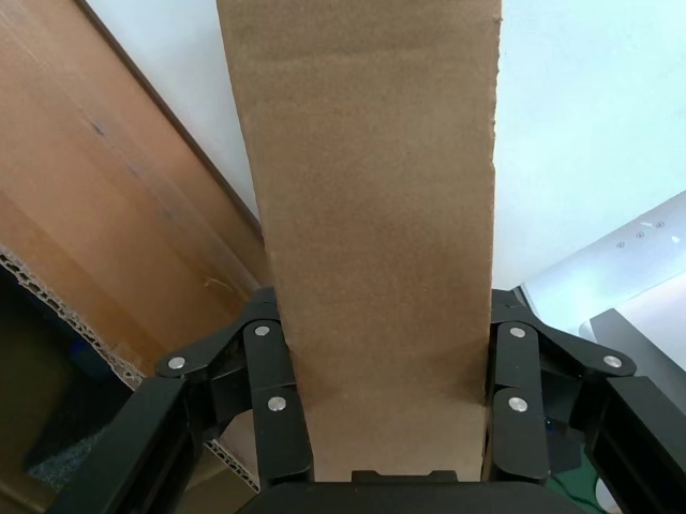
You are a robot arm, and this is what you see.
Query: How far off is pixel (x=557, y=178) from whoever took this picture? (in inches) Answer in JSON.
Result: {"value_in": 14.7}
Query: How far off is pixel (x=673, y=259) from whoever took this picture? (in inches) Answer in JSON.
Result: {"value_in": 35.2}
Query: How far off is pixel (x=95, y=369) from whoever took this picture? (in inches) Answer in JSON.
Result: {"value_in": 18.7}
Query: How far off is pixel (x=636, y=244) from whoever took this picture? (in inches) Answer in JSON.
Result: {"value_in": 33.9}
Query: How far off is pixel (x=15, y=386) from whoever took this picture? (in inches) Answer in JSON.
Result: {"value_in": 16.4}
